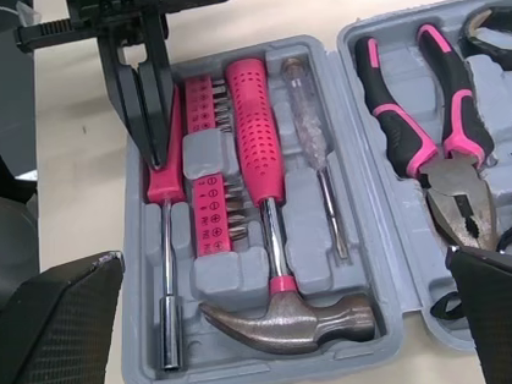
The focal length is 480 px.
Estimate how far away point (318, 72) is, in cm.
26.3
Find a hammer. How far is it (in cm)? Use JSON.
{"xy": [292, 327], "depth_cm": 19.8}
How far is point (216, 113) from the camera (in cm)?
27.3
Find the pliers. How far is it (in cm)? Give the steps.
Location: (458, 193)
Edge pixels: (388, 157), (483, 123)
Size in pixels = sqrt((483 - 388)**2 + (157 - 123)**2) = 101 px
True size ~ 4.9 cm
Distance = focal length * true size / size in pixels = 480 * 4.9 / 101 = 23.3 cm
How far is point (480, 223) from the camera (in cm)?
20.5
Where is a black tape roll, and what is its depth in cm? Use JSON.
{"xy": [504, 18], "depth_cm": 27.1}
